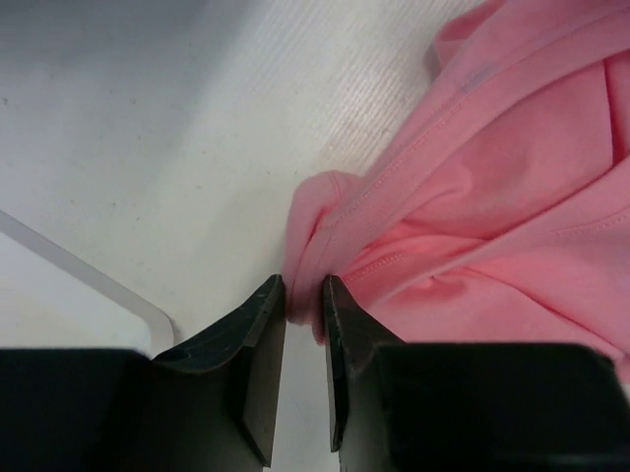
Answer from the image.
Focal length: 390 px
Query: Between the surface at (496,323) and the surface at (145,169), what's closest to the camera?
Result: The surface at (496,323)
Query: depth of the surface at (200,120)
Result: 0.226m
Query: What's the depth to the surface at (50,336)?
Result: 0.256m
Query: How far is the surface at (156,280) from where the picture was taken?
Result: 0.244m
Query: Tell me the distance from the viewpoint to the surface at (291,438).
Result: 0.254m
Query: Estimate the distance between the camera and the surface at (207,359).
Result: 0.070m
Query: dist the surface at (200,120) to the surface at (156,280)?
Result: 0.104m
